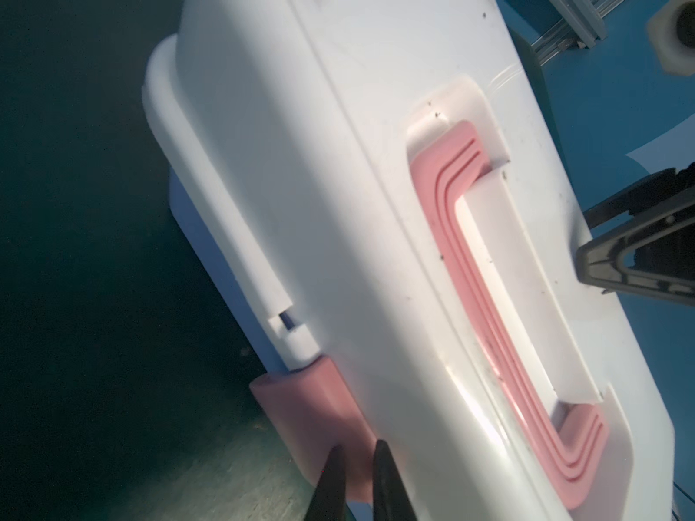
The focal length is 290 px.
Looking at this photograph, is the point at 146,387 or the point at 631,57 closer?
the point at 146,387

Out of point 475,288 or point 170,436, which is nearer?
point 475,288

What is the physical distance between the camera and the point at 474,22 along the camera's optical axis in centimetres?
11.4

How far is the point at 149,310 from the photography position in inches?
5.56

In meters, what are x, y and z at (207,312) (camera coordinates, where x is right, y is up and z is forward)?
(-0.072, -0.026, 0.154)

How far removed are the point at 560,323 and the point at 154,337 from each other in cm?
17.5

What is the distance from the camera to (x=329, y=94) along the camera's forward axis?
0.07 meters

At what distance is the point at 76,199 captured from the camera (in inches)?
5.45

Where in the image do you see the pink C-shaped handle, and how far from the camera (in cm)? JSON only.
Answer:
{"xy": [489, 316], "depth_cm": 9.1}

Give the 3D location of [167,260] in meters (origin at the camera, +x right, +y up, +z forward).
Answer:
(-0.090, -0.001, 0.151)

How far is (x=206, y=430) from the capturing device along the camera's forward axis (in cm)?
14.0

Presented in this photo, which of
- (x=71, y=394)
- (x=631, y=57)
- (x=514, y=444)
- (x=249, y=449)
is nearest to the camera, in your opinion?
(x=514, y=444)

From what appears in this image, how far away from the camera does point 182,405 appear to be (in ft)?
0.45

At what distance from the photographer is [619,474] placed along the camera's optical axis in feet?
0.35

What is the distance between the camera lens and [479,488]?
0.07 m

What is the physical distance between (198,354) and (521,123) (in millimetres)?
179

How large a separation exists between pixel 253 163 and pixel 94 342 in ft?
0.36

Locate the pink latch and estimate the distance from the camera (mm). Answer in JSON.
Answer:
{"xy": [309, 415], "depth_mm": 96}

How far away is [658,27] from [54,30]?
275 mm
